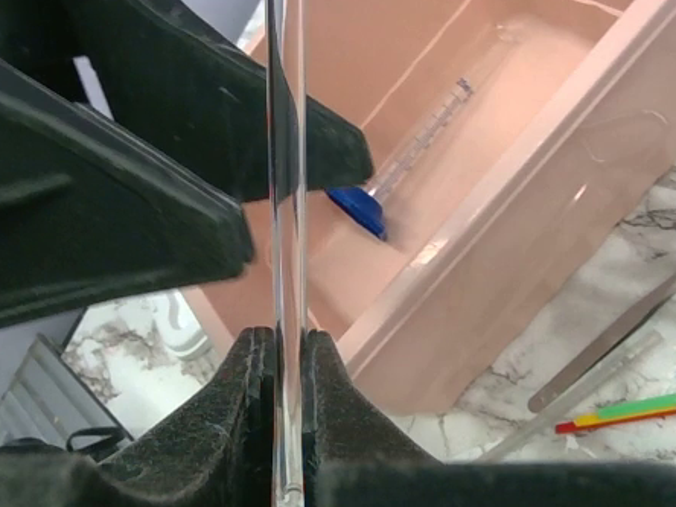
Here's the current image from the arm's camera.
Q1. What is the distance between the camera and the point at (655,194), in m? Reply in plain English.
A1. Measured from the camera, the point at (655,194) is 0.374 metres away.

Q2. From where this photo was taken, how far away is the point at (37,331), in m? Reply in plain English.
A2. In camera coordinates, the point at (37,331) has a depth of 0.705 metres.

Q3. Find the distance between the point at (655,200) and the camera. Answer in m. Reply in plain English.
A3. Looking through the camera, the point at (655,200) is about 0.373 metres away.

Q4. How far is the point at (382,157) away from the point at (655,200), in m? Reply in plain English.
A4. A string stretched from the point at (382,157) to the point at (655,200) would measure 0.186 metres.

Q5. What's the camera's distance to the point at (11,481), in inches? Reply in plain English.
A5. From the viewpoint of this photo, the point at (11,481) is 1.3 inches away.

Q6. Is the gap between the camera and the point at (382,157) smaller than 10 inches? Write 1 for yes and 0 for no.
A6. 0

